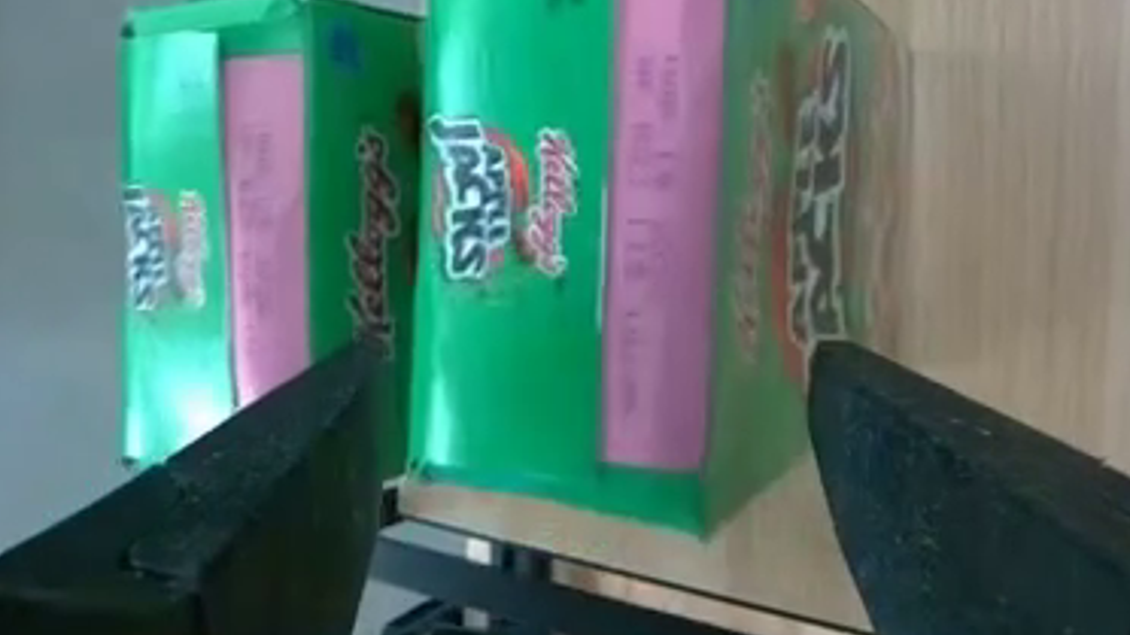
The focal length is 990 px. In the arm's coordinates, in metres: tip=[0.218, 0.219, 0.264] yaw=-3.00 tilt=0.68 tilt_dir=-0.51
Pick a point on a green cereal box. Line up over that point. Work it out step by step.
Green cereal box: at (663, 74)
Going straight down, the gripper lands at: (603, 381)
Gap right in the image ≈ 0.008 m
Gap up in the image ≈ 0.033 m
Image right, in the arm's axes = (cos(yaw), sin(yaw)) = (cos(-3.00), sin(-3.00)) = (-0.990, -0.141)
Image up, in the arm's axes = (-sin(yaw), cos(yaw)) = (0.141, -0.990)
Move = gap right · image right + gap up · image up = 0.008 · (-0.990, -0.141) + 0.033 · (0.141, -0.990) = (-0.003, -0.034) m
Target = tip + move = (0.218, 0.219) + (-0.003, -0.034) = (0.215, 0.185) m
Length of the move = √((-0.003)² + (-0.034)²) = 0.034 m
Already lined up (within 0.02 m)? 0.034 ≥ 0.02, so no
